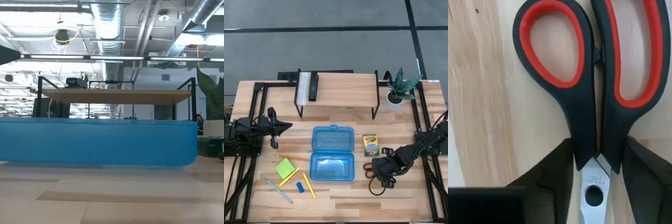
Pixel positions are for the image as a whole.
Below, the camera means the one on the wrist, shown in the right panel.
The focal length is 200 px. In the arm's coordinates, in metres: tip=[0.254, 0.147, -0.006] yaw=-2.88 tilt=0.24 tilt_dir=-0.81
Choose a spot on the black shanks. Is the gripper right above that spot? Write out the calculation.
Black shanks: pixel (585, 147)
Where the gripper would land: (595, 146)
Offset right in the picture ≈ -0.005 m
Offset up in the picture ≈ 0.001 m
Picture right, in the arm's axes = (cos(yaw), sin(yaw)) = (cos(-2.88), sin(-2.88)) = (-0.966, -0.259)
Picture up, in the arm's axes = (-sin(yaw), cos(yaw)) = (0.259, -0.966)
Move = offset right × picture right + offset up × picture up = -0.005 × (-0.966, -0.259) + 0.001 × (0.259, -0.966) = (0.005, 0.000) m
New position = tip + move = (0.254, 0.147) + (0.005, 0.000) = (0.259, 0.147) m
Distance to move = √(0.005² + 0.000²) = 0.005 m
Lined up (within 0.02 m)? 0.005 < 0.02, so yes
